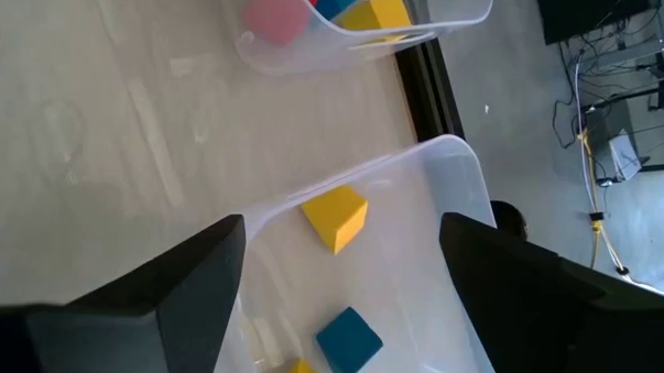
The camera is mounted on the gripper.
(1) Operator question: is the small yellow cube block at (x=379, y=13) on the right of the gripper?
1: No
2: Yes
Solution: 2
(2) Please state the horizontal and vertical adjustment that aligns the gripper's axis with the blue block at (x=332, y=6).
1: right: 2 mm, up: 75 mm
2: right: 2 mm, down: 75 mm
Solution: 1
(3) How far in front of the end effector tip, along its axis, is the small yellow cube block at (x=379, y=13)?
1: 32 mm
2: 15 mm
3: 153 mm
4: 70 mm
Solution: 3
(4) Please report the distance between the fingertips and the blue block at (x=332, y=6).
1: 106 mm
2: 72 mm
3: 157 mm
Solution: 3
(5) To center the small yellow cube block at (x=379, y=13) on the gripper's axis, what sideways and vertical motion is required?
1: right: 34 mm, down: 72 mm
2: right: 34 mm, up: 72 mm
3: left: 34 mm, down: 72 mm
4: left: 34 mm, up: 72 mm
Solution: 2
